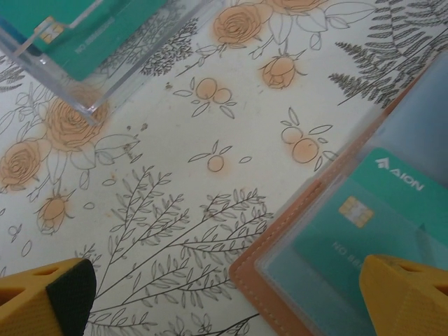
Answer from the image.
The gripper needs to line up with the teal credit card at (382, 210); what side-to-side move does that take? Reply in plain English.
The left/right displacement of the teal credit card at (382, 210) relative to the tool tip is 60 millimetres right.
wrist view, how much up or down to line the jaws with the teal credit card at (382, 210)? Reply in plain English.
Seen from the wrist camera, the teal credit card at (382, 210) sits off the gripper axis vertically, at 12 millimetres up.
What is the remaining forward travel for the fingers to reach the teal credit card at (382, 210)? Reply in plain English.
In the gripper's forward direction, the gap from the tips to the teal credit card at (382, 210) measures 19 millimetres.
